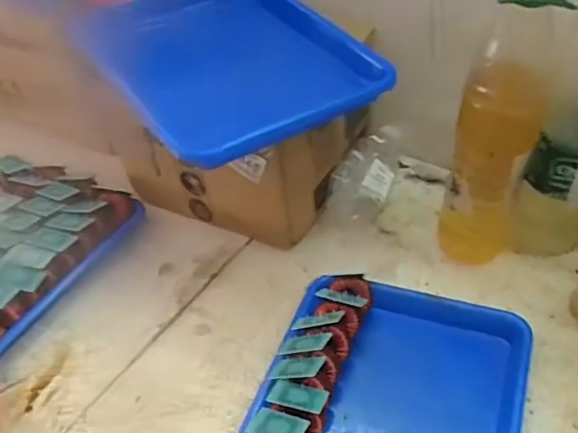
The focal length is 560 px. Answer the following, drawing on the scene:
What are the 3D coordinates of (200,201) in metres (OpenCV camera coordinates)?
(-0.108, -0.014, 0.738)

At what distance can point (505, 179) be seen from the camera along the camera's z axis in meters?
0.559

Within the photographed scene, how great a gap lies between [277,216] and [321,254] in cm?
7.4

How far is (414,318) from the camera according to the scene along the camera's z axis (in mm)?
582

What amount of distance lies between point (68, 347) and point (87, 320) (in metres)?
0.038

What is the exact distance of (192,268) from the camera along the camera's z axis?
0.700 m

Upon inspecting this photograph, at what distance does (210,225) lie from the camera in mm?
754

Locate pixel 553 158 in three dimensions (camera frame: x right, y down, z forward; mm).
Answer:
(282, -60, 581)

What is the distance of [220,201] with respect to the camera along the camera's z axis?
709mm

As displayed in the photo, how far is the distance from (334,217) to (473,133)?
8.94 inches

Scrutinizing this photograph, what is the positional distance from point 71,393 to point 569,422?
0.511 meters

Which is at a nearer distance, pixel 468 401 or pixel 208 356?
pixel 468 401

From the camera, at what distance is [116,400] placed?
1.882 feet

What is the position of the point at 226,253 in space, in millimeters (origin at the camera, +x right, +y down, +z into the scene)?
(-75, 51, 716)

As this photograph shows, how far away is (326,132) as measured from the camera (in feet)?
2.308

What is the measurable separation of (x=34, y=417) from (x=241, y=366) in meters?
0.210

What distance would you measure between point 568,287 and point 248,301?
377 mm

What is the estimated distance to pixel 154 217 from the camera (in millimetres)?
754

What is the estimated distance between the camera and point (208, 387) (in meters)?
0.573
